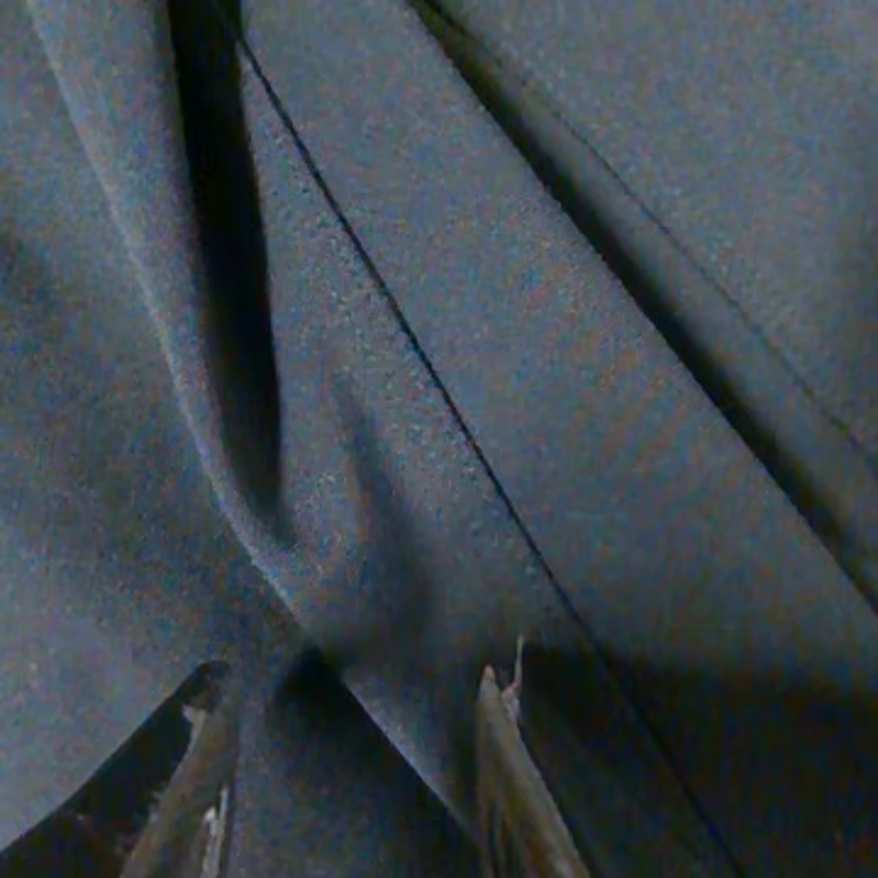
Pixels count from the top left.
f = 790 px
<question>How far is the dark fabric @ x=379, y=332 in front of your fingers, counting only the gripper's forward direction? (Unit: metres) Leave out the unit.</question>
<answer>0.031</answer>
<question>What horizontal-and-vertical displacement aligns the gripper with the dark fabric @ x=379, y=332? (Unit: metres)</question>
<answer>right: 0.003 / up: 0.039</answer>
